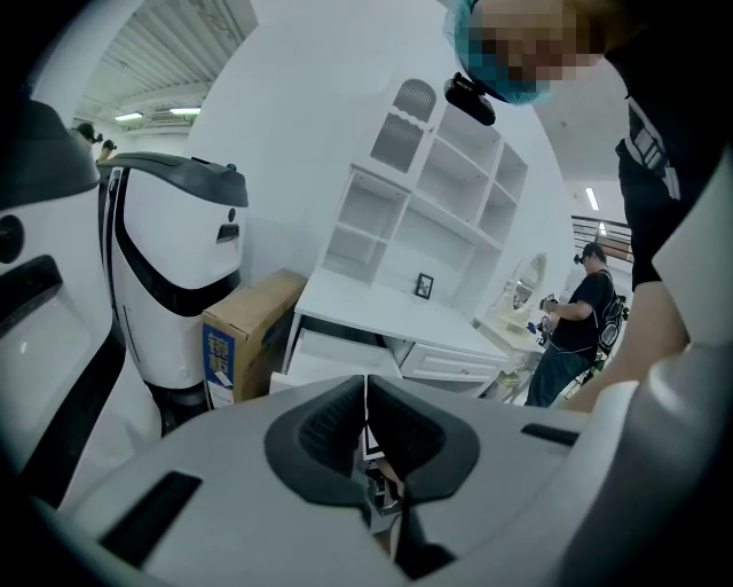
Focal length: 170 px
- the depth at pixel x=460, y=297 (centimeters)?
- 123 centimeters
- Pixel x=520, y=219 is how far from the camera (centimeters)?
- 120 centimeters
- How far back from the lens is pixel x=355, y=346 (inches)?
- 24 inches
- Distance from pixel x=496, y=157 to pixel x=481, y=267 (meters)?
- 0.74 meters
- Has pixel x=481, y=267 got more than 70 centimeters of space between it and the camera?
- Yes
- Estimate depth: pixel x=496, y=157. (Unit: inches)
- 29 inches
